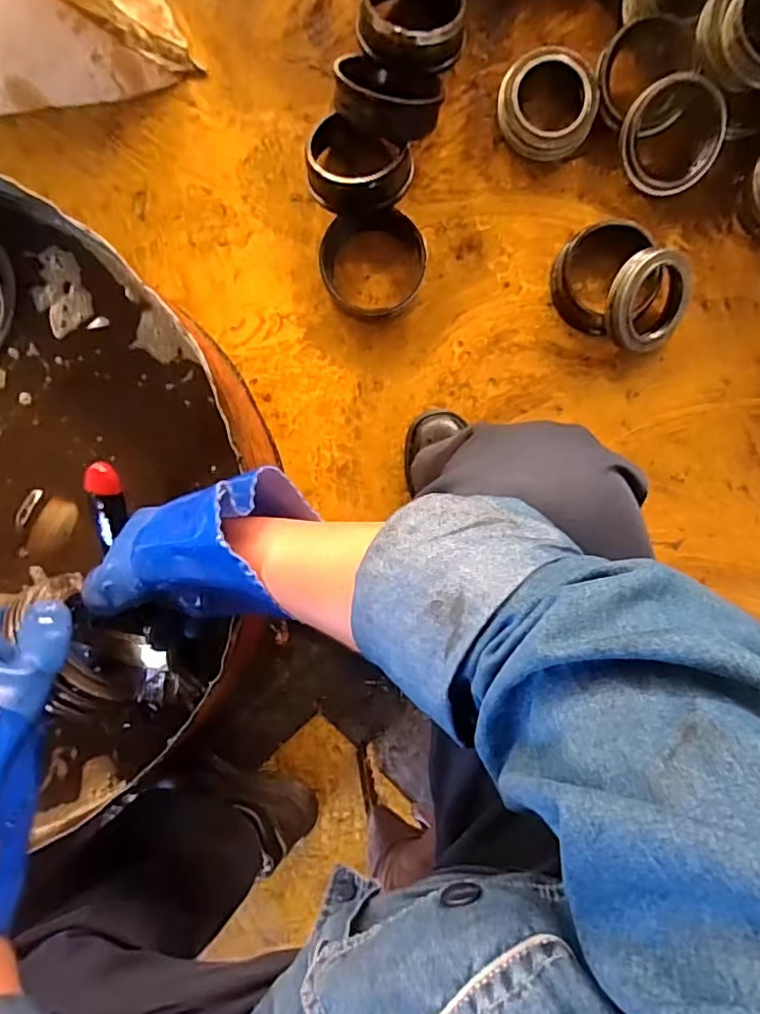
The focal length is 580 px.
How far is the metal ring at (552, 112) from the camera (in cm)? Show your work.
Opposite edges: (547, 47), (547, 163)
Real size ~ 13.6 cm
Size in pixels = 163 - 47 = 116 px
Depth = focal length * real size / size in pixels = 580 * 13.6 / 116 = 68.0 cm
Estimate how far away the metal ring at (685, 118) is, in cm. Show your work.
Opposite edges: (673, 72), (673, 197)
Real size ~ 14.3 cm
Size in pixels = 197 - 72 = 125 px
Depth = focal length * real size / size in pixels = 580 * 14.3 / 125 = 66.4 cm
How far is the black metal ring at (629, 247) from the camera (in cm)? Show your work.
Opposite edges: (627, 220), (571, 328)
Real size ~ 14.4 cm
Size in pixels = sqrt((627 - 571)**2 + (328 - 220)**2) = 122 px
Depth = focal length * real size / size in pixels = 580 * 14.4 / 122 = 68.5 cm
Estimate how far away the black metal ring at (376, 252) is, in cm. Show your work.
Opposite edges: (373, 213), (373, 321)
Real size ~ 13.3 cm
Size in pixels = 321 - 213 = 108 px
Depth = focal length * real size / size in pixels = 580 * 13.3 / 108 = 71.4 cm
